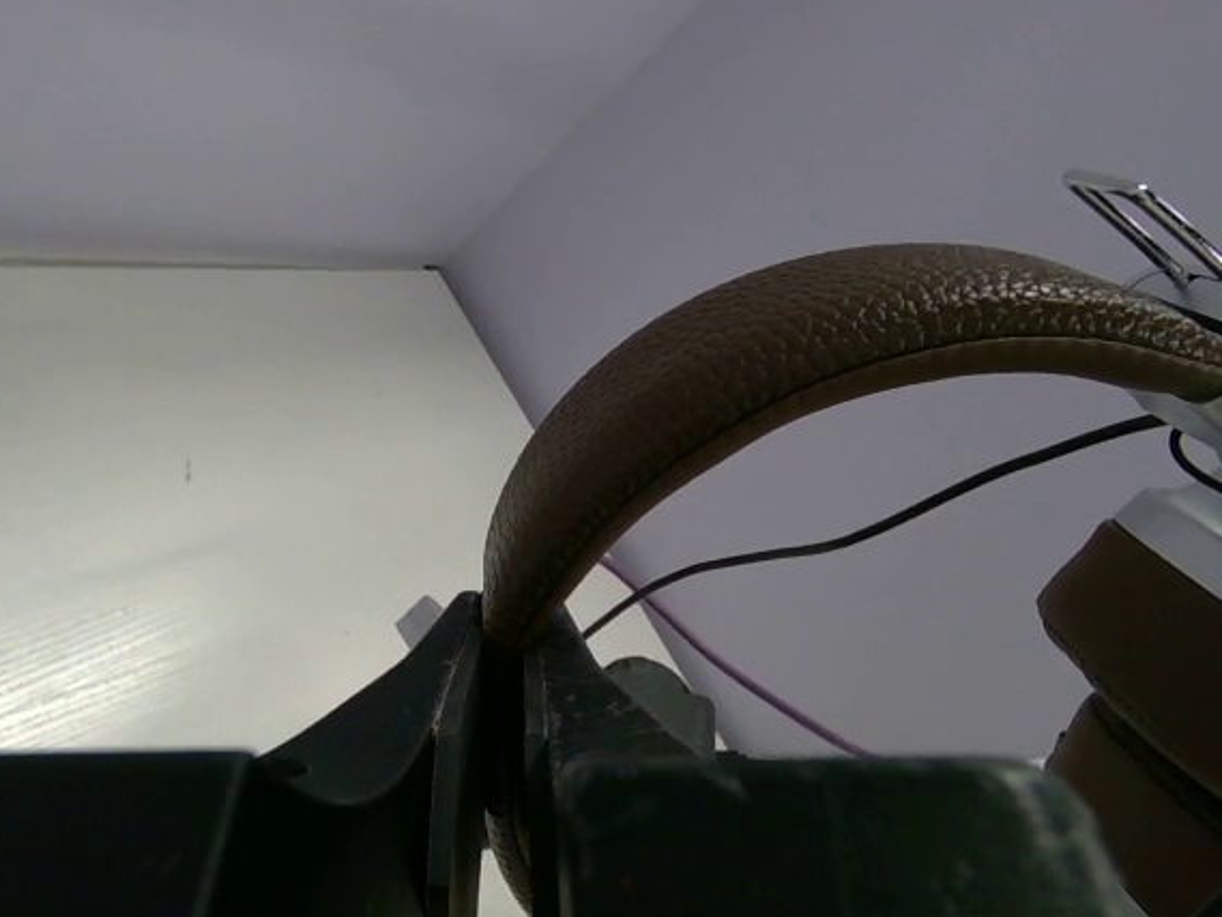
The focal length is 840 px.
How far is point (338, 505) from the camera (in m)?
0.724
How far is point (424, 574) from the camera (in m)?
0.754
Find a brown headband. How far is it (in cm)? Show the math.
Pixel: (799, 338)
Edges: (497, 509), (1115, 287)
Span in the image = √((1115 − 497)² + (509 − 287)²) = 657 px
Real span ≈ 8.3 cm
Depth = focal length × real span ÷ span in the image = 840 × 8.3 ÷ 657 = 10.6 cm
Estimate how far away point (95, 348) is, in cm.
62.8
